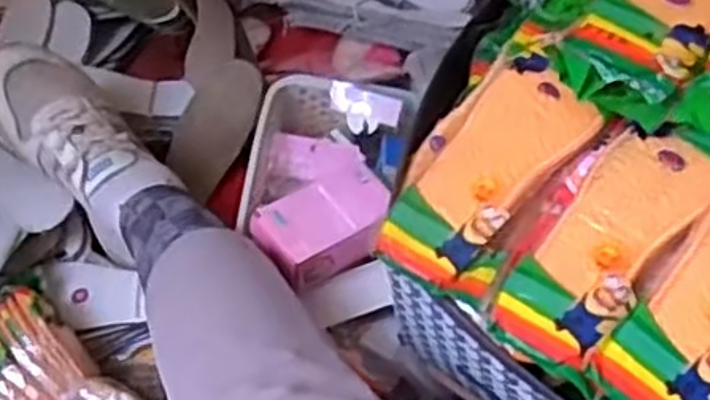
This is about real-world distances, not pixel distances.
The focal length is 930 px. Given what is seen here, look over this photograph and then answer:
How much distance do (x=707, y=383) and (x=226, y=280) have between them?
31.7cm

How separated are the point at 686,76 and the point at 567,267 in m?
0.14

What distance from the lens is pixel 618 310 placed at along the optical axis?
508 millimetres

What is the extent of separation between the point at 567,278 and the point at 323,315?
0.28 metres

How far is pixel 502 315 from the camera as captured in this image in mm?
520

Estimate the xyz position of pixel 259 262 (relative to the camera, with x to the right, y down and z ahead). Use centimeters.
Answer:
(-6.9, 4.6, 68.0)

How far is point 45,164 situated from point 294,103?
9.23 inches

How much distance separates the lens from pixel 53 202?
84.9 centimetres

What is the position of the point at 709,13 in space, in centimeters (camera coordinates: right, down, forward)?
(22.4, -11.8, 58.6)

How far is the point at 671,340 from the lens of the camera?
49.4cm

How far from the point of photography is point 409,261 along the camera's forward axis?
1.787 feet

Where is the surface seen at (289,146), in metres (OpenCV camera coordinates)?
(-0.062, -0.050, 0.882)

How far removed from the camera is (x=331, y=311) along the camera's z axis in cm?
76.3

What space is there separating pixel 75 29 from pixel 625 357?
2.289 ft

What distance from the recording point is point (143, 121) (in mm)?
920

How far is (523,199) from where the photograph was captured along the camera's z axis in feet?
1.85

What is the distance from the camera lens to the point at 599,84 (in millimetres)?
560
